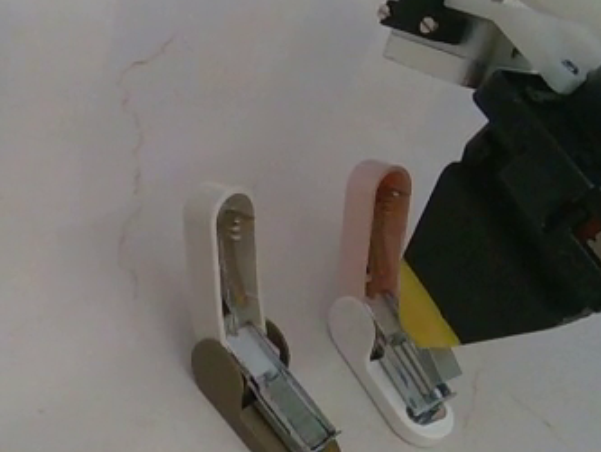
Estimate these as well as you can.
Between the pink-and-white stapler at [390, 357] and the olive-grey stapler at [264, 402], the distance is 7 cm.
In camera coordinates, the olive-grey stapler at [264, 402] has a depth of 25 cm.
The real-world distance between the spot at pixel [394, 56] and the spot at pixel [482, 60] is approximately 3 cm.
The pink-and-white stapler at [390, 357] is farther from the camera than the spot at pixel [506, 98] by 9 cm.
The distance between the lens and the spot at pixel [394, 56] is 26 cm.
